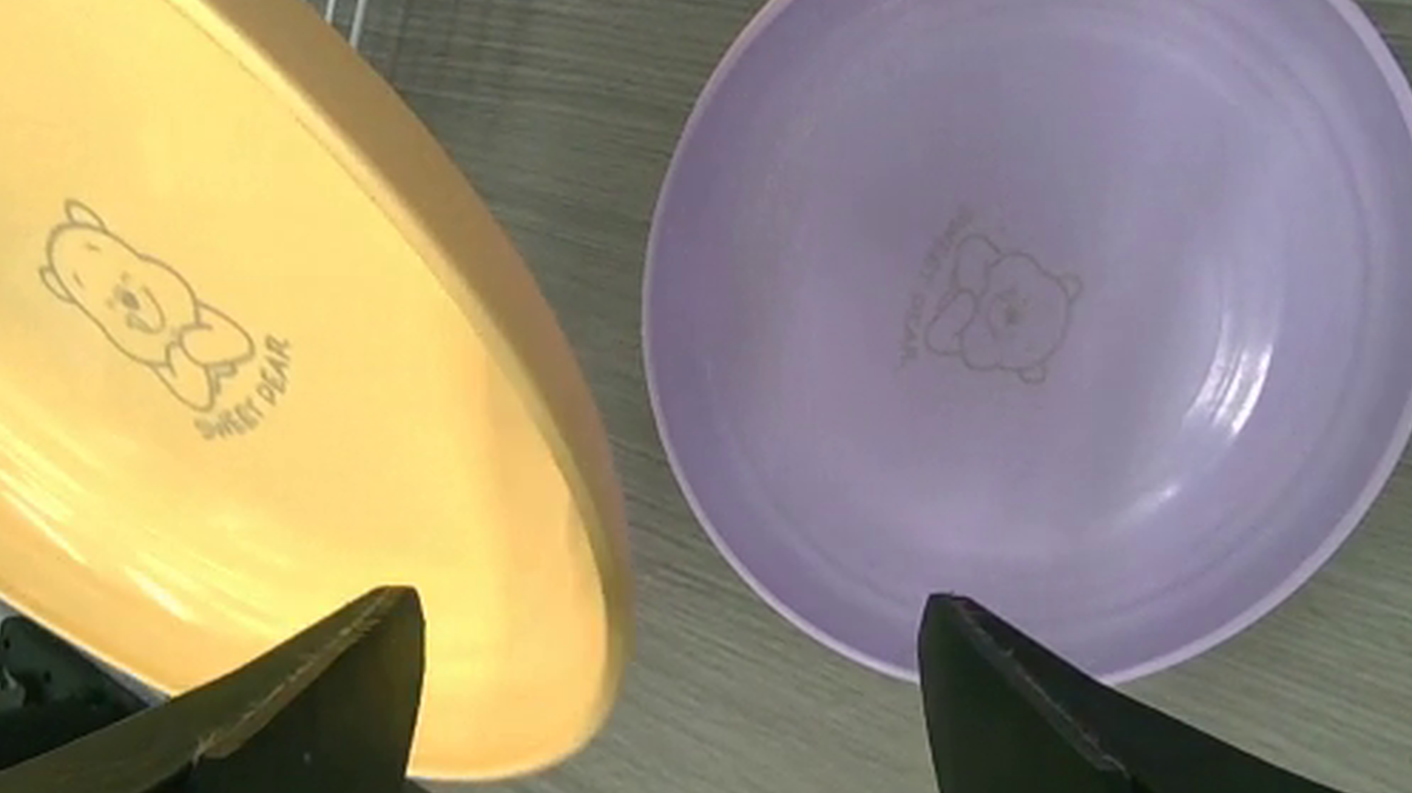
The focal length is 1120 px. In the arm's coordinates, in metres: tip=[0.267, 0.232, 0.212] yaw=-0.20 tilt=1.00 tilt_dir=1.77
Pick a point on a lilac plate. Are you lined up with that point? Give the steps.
Lilac plate: pixel (1044, 279)
Spot straight below the gripper: (1022, 555)
Error right in the image ≈ 0.007 m
Error up in the image ≈ 0.074 m
Image right, in the arm's axes = (cos(yaw), sin(yaw)) = (cos(-0.20), sin(-0.20)) = (0.980, -0.199)
Image up, in the arm's axes = (-sin(yaw), cos(yaw)) = (0.199, 0.980)
Move = error right × image right + error up × image up = 0.007 × (0.980, -0.199) + 0.074 × (0.199, 0.980) = (0.022, 0.071) m
Target = tip + move = (0.267, 0.232) + (0.022, 0.071) = (0.289, 0.303) m
Length of the move = √(0.022² + 0.071²) = 0.074 m
Lined up (within 0.02 m)? 0.074 ≥ 0.02, so no
